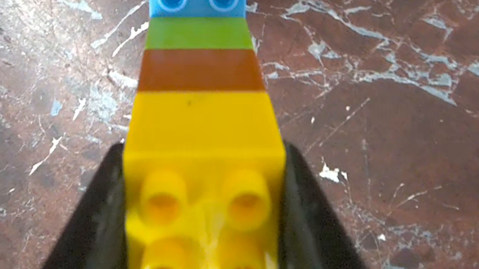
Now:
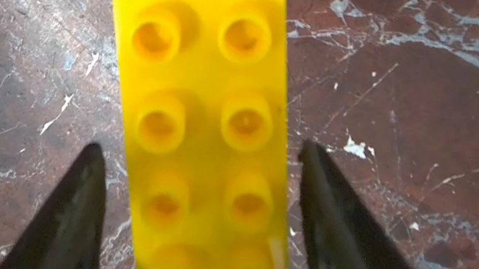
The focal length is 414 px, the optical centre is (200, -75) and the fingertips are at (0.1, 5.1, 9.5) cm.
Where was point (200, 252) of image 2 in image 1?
out of view
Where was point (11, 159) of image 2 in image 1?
[0, 199]
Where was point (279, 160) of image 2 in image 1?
out of view
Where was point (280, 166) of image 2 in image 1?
out of view
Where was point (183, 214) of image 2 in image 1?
out of view
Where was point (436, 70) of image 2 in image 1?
[404, 103]
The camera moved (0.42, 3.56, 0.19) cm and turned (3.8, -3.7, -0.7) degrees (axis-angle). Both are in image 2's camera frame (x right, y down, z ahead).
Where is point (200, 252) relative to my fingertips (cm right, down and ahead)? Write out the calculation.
Match in image 1: out of view, so can't triangulate
Depth ≈ 8.2 cm
Right of the camera ≈ 0.0 cm
Down from the camera ≈ 6.0 cm
Offset = (right, down, depth) − fingertips = (0.0, 6.0, 8.2) − (0.1, 5.1, 9.5) = (-0.1, 0.9, -1.3) cm
If I closed now, would that point be between the fingertips? yes
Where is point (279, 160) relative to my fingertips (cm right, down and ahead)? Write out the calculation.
Match in image 1: out of view, so can't triangulate
Depth ≈ 7.8 cm
Right of the camera ≈ 1.5 cm
Down from the camera ≈ 4.2 cm
Offset = (right, down, depth) − fingertips = (1.5, 4.2, 7.8) − (0.1, 5.1, 9.5) = (1.4, -0.9, -1.7) cm
If I closed now, would that point be between the fingertips? maybe
